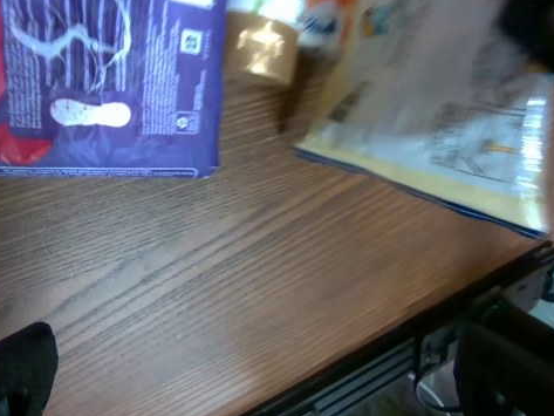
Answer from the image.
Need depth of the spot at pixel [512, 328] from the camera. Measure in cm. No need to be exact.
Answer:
The z-distance from the camera to the spot at pixel [512, 328] is 40 cm.
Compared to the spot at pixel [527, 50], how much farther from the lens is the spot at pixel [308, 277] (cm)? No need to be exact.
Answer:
The offset in depth of the spot at pixel [308, 277] relative to the spot at pixel [527, 50] is 19 cm.
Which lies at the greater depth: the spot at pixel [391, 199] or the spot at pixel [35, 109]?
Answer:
In terms of distance to the camera, between the spot at pixel [391, 199] and the spot at pixel [35, 109] the larger belongs to the spot at pixel [391, 199].
